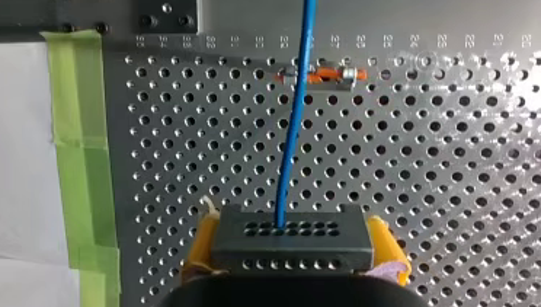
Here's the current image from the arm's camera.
- The surface at (29, 122) and the perforated table at (448, 162): which one is nearer to the camera?
- The perforated table at (448, 162)
- The surface at (51, 269) and the surface at (518, 285): which one is nearer to the camera?
- The surface at (518, 285)
- The surface at (6, 304) and the surface at (119, 47): which one is nearer to the camera?
- The surface at (119, 47)
